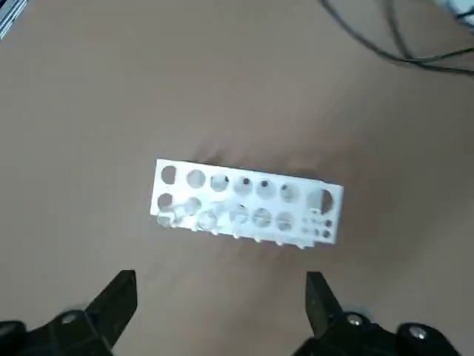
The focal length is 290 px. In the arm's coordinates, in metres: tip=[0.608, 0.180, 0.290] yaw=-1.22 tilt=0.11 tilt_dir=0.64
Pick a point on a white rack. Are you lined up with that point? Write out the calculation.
White rack: pixel (248, 204)
Going straight down, the gripper lands at: (239, 220)
Gap right in the image ≈ 0.012 m
Gap up in the image ≈ 0.020 m
Image right, in the arm's axes = (cos(yaw), sin(yaw)) = (cos(-1.22), sin(-1.22)) = (0.344, -0.939)
Image up, in the arm's axes = (-sin(yaw), cos(yaw)) = (0.939, 0.344)
Move = gap right × image right + gap up × image up = 0.012 × (0.344, -0.939) + 0.020 × (0.939, 0.344) = (0.023, -0.004) m
Target = tip + move = (0.608, 0.180) + (0.023, -0.004) = (0.631, 0.176) m
Distance to move = √(0.023² + (-0.004)²) = 0.023 m
Lined up (within 0.02 m)? 0.023 ≥ 0.02, so no
